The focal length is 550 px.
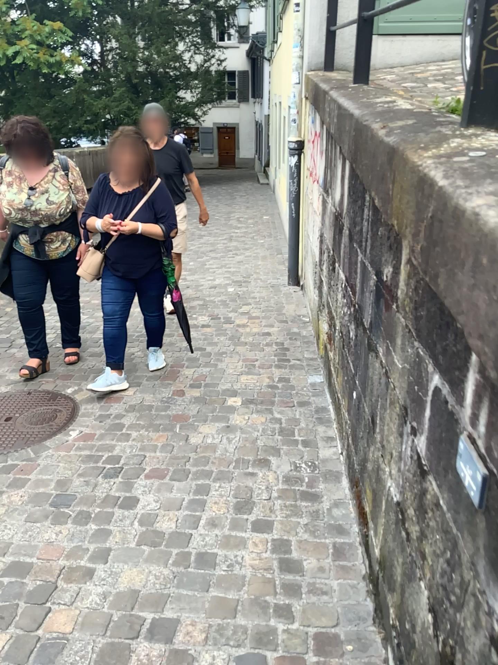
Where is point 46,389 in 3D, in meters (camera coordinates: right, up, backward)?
(-1.22, -0.39, -3.31)

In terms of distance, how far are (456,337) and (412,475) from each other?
44cm

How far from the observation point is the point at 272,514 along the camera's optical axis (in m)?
2.15

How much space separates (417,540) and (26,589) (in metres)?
1.32

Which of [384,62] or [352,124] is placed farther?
[384,62]

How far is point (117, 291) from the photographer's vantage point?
10.5 feet

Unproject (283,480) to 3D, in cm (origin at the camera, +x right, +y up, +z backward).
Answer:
(15, -67, -236)

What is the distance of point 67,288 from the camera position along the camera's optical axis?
11.5 ft

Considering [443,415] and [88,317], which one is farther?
[88,317]

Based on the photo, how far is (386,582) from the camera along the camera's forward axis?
5.14 ft

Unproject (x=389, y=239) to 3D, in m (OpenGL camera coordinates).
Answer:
(0.42, 0.26, -1.63)

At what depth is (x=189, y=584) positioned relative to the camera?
5.96ft

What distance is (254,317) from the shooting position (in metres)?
4.48

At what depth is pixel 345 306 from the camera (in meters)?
2.59

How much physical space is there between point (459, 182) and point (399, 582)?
1.08m

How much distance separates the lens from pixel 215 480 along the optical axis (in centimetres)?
238

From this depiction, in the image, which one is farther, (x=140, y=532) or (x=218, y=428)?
(x=218, y=428)

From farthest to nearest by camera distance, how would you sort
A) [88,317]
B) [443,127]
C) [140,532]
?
1. [88,317]
2. [140,532]
3. [443,127]

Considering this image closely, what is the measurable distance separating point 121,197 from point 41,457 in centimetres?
144

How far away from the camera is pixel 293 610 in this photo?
5.60 ft

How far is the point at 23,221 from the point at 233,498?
2064 millimetres

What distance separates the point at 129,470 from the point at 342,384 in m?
1.09

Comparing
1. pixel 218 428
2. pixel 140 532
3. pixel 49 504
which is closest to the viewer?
pixel 140 532
